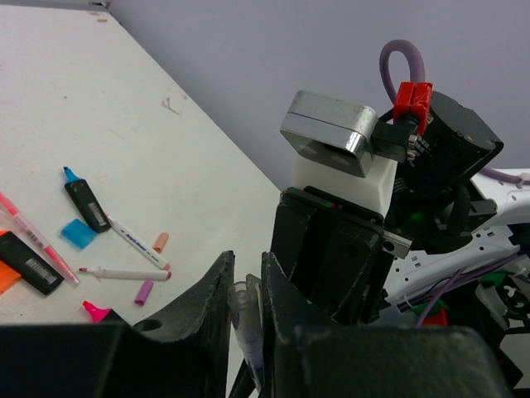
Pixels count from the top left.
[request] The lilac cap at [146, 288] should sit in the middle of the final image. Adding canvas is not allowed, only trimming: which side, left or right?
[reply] right
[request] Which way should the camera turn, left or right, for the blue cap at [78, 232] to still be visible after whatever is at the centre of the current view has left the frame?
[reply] left
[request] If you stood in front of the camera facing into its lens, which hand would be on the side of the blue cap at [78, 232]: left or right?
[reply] right
